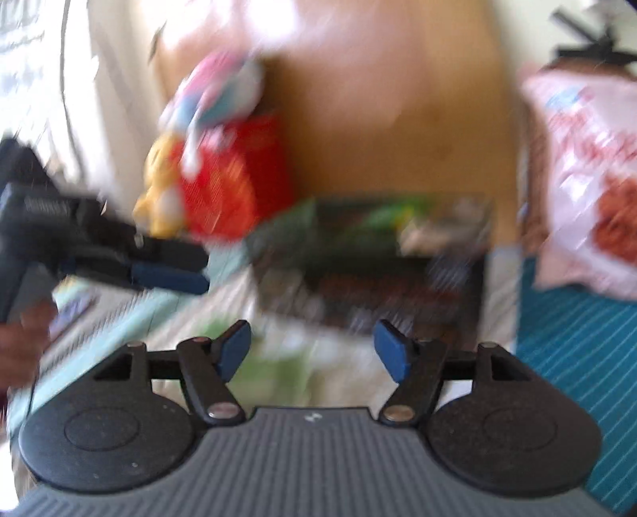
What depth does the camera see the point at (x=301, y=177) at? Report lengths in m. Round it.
0.50 m.
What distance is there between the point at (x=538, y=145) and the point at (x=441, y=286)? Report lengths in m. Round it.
0.25 m.
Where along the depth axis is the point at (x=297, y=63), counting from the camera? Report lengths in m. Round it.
0.40 m.
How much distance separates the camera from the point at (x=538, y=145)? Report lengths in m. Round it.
0.25 m.
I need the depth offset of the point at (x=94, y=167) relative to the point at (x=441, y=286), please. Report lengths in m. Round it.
0.64 m.
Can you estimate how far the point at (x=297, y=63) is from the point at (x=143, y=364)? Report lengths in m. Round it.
0.47 m.
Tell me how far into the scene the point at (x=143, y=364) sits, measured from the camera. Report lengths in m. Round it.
0.07 m.
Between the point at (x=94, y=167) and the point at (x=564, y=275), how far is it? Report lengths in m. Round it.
1.22 m.
